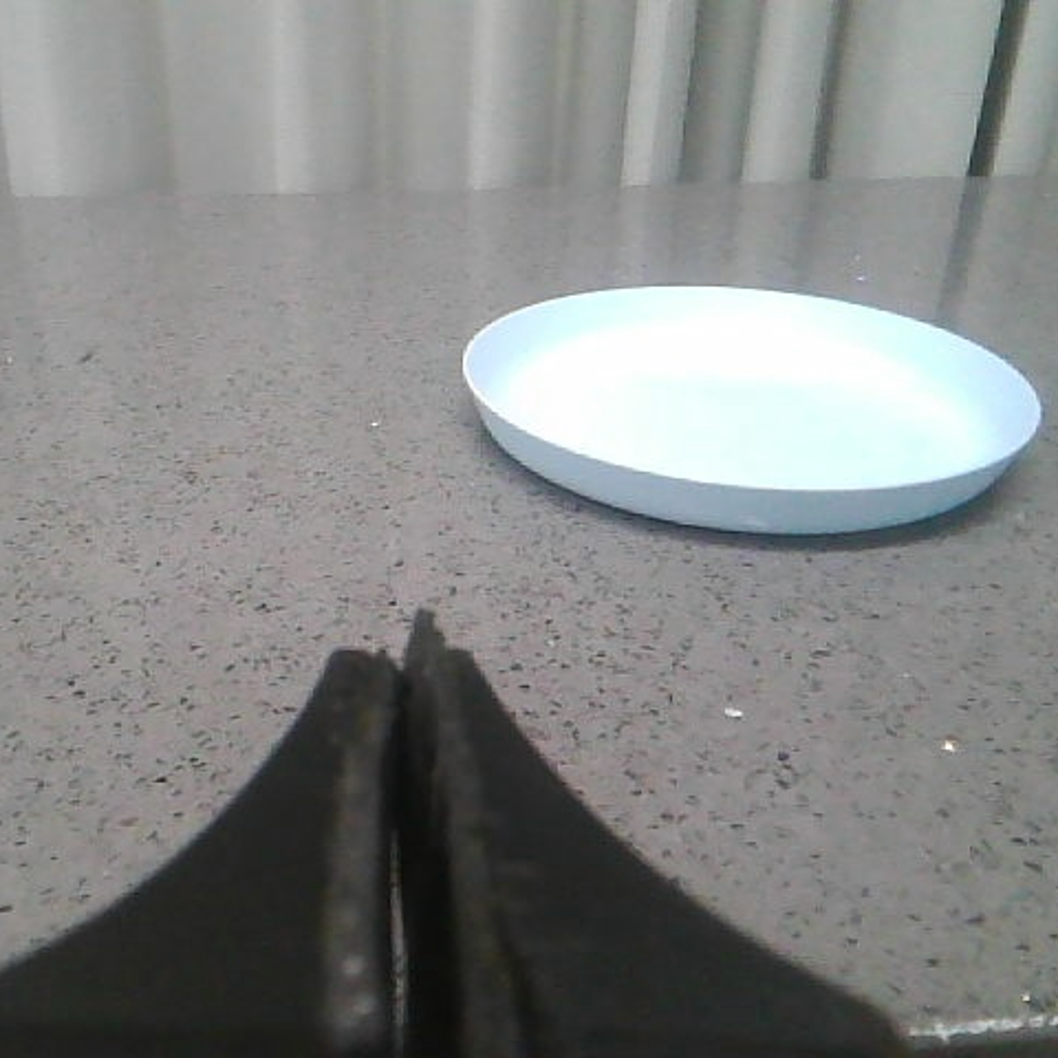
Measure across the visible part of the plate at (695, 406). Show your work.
Real span ~ 17.3 cm
Edges: (470, 386), (1034, 433)
Span in the image = sqrt((1034 - 470)**2 + (433 - 386)**2) = 566 px
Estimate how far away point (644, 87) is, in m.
0.721
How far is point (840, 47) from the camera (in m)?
0.745
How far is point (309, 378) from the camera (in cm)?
41.7
